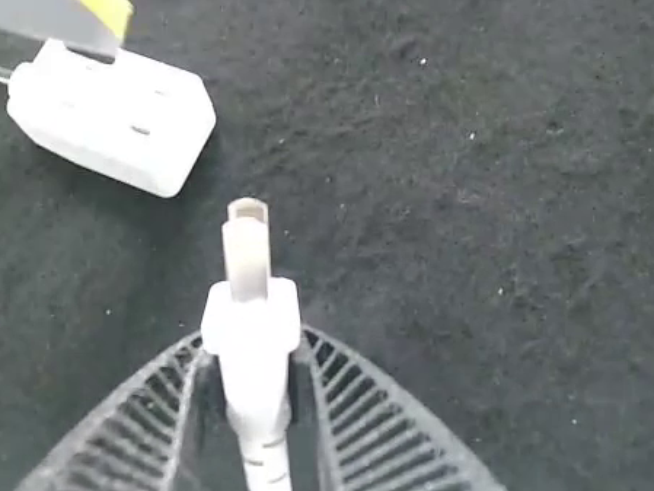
1. Tell me which of the white two-prong plug at pixel (251, 347) and the socket at pixel (112, 117) sits nearer to the lens.
(A) the socket
(B) the white two-prong plug
B
2. Could you estimate how far point (60, 82) is from the camera?
(A) 7 inches
(B) 21 inches
(C) 4 inches
(D) 12 inches
A
3. Work out which of point (364, 334) and point (188, 477) is closer to the camera.
(A) point (364, 334)
(B) point (188, 477)
B
4. Say the depth of point (233, 73).
(A) 8 inches
(B) 11 inches
A
5. which of point (599, 385) and point (130, 21) does the camera see from farther away
(A) point (599, 385)
(B) point (130, 21)
B
6. Now find how far point (599, 385) is from the socket at pixel (112, 117).
(A) 3 inches
(B) 6 inches
B
